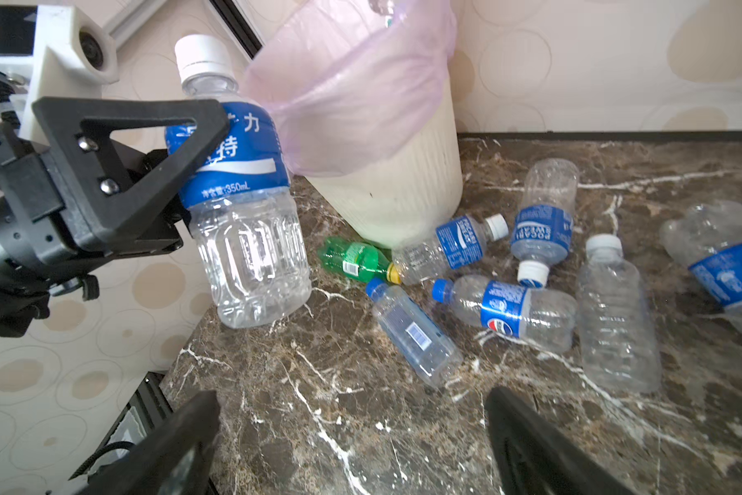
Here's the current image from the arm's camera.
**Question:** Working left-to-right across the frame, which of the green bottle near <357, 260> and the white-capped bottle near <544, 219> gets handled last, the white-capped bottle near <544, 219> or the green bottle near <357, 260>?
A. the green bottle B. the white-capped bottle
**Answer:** B. the white-capped bottle

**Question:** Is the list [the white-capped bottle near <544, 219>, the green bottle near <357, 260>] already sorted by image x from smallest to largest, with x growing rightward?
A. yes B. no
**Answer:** B. no

